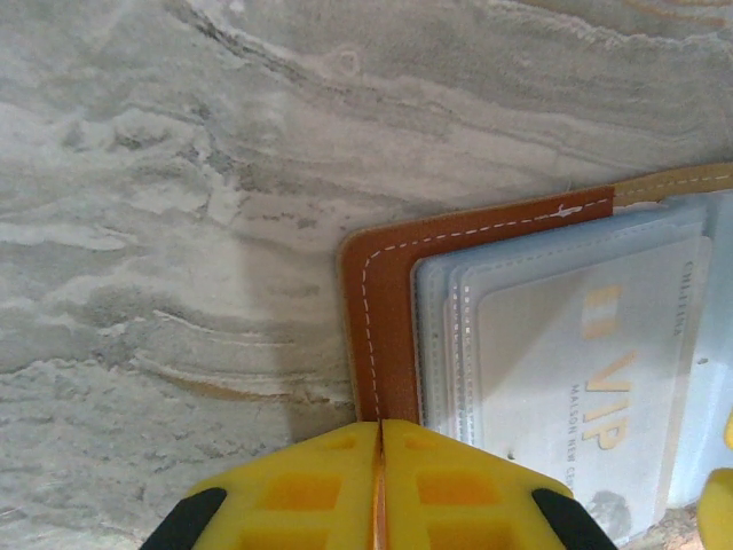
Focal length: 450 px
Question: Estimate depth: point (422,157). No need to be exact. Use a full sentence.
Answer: The image puts point (422,157) at a depth of 8 centimeters.

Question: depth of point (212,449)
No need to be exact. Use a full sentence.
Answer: Point (212,449) lies at roughly 8 centimeters from the camera.

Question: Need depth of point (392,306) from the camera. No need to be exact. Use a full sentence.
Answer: In this image, the depth of point (392,306) is roughly 8 centimeters.

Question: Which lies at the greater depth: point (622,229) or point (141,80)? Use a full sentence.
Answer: Ranking point (622,229) and point (141,80) by depth, the farther comes out as point (622,229).

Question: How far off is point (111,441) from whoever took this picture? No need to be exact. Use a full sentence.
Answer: Looking through the camera, point (111,441) is about 8 centimeters away.

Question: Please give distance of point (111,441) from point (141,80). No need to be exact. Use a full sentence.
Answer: The estimated distance from point (141,80) to point (111,441) is 6 centimeters.

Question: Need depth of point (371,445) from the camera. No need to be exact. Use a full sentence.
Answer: The depth of point (371,445) is 8 centimeters.

